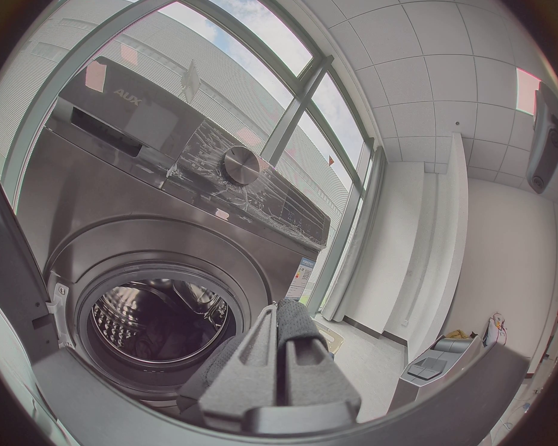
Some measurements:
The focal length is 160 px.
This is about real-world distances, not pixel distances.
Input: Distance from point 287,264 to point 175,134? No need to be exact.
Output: 12 inches
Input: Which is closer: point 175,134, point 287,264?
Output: point 175,134
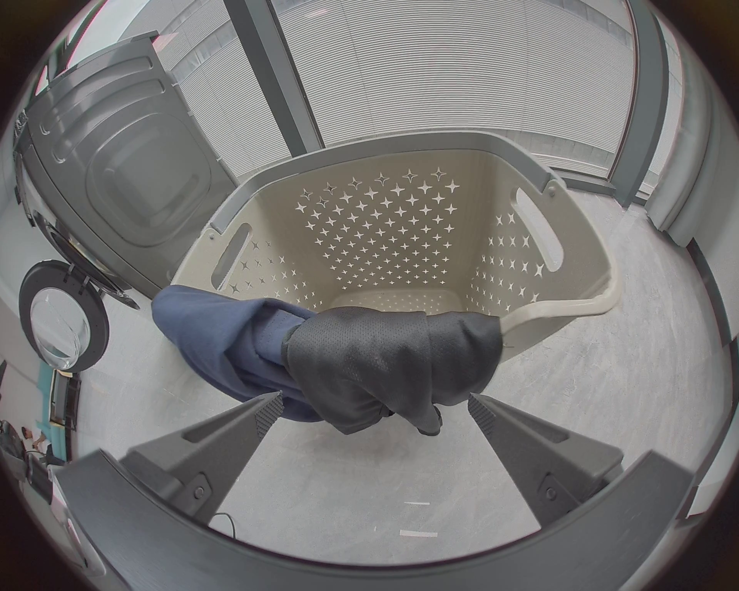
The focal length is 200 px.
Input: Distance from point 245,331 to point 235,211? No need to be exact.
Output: 9 inches
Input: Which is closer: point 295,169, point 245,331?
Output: point 245,331
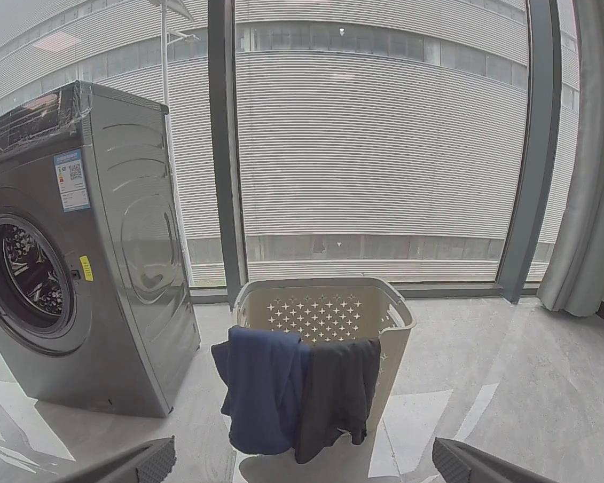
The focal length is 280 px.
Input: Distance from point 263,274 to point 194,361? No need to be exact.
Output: 23 inches
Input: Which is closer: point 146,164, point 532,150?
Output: point 146,164
